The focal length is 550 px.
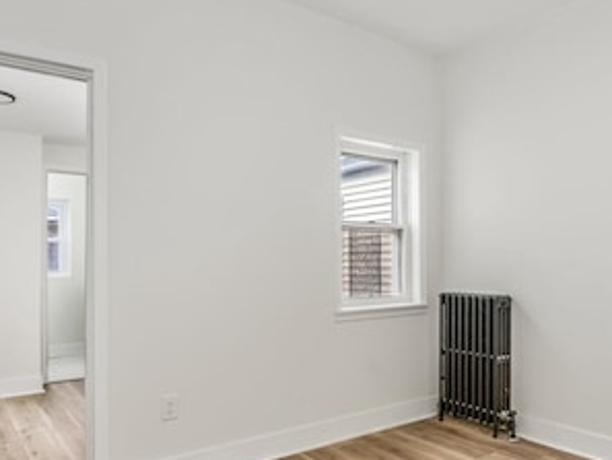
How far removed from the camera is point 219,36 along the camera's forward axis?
3194 millimetres

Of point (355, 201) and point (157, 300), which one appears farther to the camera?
point (355, 201)

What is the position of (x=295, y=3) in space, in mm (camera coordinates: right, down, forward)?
(-21, -1333, 3459)

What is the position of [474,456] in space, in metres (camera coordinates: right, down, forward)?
(1.00, 1.34, 2.99)

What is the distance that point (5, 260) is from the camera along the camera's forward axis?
545cm

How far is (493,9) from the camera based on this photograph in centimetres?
331

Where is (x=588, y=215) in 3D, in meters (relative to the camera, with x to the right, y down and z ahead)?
(1.67, -0.09, 2.98)

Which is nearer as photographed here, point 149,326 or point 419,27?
point 149,326

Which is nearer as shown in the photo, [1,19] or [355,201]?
[1,19]

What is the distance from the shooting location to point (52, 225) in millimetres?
7413

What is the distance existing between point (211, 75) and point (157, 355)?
4.93ft

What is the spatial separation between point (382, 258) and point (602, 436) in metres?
1.94

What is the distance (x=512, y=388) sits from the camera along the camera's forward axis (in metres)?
3.41

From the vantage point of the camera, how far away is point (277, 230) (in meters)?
3.32

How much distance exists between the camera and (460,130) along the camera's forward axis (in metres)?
3.91

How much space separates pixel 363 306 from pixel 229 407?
3.71 ft

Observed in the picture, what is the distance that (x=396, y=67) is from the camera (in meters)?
3.89

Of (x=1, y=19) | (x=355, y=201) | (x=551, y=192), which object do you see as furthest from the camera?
(x=355, y=201)

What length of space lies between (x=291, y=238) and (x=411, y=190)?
1.14 meters

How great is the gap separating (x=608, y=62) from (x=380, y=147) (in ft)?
5.12

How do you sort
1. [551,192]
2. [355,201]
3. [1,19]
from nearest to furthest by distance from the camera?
[1,19] < [551,192] < [355,201]

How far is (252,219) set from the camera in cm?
324

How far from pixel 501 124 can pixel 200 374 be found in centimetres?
246
